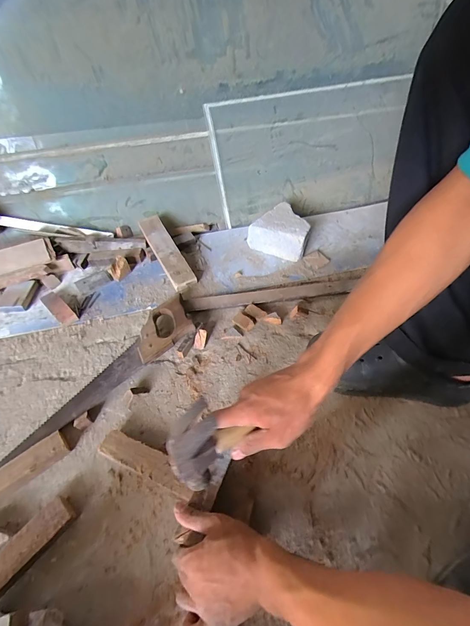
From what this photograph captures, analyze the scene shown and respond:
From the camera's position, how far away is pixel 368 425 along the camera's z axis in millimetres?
475

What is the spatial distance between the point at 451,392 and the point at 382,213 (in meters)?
0.543

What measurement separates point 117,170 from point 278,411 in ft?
2.324

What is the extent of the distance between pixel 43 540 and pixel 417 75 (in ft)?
2.360

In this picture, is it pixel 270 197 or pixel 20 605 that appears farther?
pixel 270 197

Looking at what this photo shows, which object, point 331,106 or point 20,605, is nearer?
point 20,605

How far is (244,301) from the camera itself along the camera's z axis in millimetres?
642

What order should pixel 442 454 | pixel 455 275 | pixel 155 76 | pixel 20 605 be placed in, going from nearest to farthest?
pixel 455 275
pixel 20 605
pixel 442 454
pixel 155 76

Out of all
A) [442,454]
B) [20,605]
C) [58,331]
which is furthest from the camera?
[58,331]

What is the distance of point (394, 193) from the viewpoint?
0.386 meters

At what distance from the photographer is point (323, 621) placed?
20.2 cm

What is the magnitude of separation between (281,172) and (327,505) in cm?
75.7

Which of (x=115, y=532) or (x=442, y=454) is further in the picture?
(x=442, y=454)

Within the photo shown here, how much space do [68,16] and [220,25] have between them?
0.318m

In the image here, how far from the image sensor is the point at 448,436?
17.94 inches

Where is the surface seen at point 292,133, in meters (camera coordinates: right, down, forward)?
(0.151, -0.468, 0.799)

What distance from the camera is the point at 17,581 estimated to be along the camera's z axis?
1.227 feet

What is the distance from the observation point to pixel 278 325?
1.998ft

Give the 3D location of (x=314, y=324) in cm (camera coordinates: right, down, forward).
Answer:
(16.4, 2.5, 61.5)

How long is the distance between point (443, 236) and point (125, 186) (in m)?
0.709

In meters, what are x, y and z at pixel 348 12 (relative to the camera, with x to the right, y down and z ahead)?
(0.267, -0.704, 0.722)

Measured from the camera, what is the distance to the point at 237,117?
0.773 metres

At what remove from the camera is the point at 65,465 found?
46.0 centimetres
